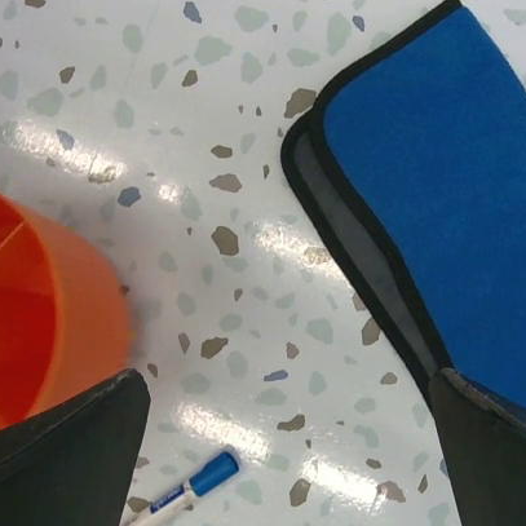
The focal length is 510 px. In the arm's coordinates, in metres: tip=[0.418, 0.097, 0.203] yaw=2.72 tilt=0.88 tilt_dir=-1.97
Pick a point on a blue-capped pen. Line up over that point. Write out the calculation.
Blue-capped pen: at (180, 495)
Where the gripper would land: (296, 344)
Offset right in the image ≈ -0.075 m
Offset up in the image ≈ -0.098 m
Image right, in the arm's axes = (cos(yaw), sin(yaw)) = (cos(2.72), sin(2.72)) = (-0.912, 0.409)
Image up, in the arm's axes = (-sin(yaw), cos(yaw)) = (-0.409, -0.912)
Move = offset right × image right + offset up × image up = -0.075 × (-0.912, 0.409) + (-0.098) × (-0.409, -0.912) = (0.108, 0.059) m
New position = tip + move = (0.418, 0.097) + (0.108, 0.059) = (0.526, 0.156) m
Length of the move = √(0.108² + 0.059²) = 0.123 m
Lined up before the move (within 0.02 m)? 0.123 ≥ 0.02, so no
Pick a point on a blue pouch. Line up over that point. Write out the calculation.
Blue pouch: at (502, 219)
Where the gripper would land: (296, 344)
Offset right in the image ≈ 0.131 m
Offset up in the image ≈ 0.081 m
Image right, in the arm's axes = (cos(yaw), sin(yaw)) = (cos(2.72), sin(2.72)) = (-0.912, 0.409)
Image up, in the arm's axes = (-sin(yaw), cos(yaw)) = (-0.409, -0.912)
Move = offset right × image right + offset up × image up = 0.131 × (-0.912, 0.409) + 0.081 × (-0.409, -0.912) = (-0.153, -0.020) m
New position = tip + move = (0.418, 0.097) + (-0.153, -0.020) = (0.265, 0.077) m
Length of the move = √((-0.153)² + (-0.020)²) = 0.154 m
Lined up before the move (within 0.02 m)? 0.154 ≥ 0.02, so no
